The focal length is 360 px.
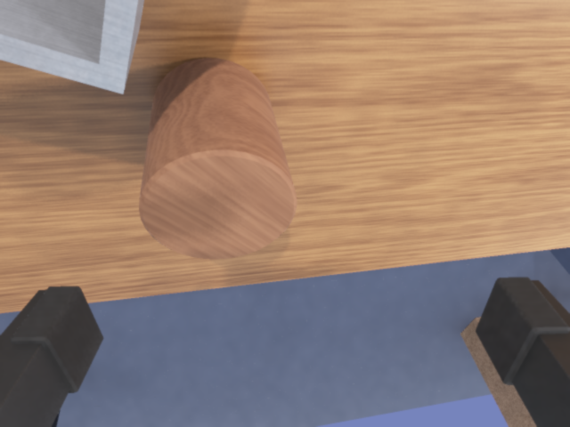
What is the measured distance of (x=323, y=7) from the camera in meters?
0.14

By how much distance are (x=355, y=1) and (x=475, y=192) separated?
0.16 m

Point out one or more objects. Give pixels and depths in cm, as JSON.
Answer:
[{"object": "cylinder", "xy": [215, 164], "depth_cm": 11.1}]

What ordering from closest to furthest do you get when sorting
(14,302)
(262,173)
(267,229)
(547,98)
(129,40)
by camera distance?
(129,40) < (262,173) < (267,229) < (547,98) < (14,302)

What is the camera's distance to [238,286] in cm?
170.8

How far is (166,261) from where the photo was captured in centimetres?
24.6

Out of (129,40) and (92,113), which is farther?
(92,113)

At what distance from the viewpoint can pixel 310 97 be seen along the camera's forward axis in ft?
0.57

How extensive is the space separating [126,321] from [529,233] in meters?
1.83

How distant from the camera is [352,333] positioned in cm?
233.7

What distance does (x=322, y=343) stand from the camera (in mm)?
2382

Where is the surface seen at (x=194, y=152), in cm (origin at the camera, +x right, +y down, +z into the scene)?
(-2.7, -1.8, 10.8)

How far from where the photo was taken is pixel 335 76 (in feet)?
0.55

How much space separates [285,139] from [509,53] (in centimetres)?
11.5

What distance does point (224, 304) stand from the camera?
1.80 m

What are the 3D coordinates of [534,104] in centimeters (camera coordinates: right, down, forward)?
(13.8, -6.0, 20.0)

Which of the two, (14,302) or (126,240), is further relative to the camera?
(14,302)

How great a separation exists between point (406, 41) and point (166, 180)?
0.12m
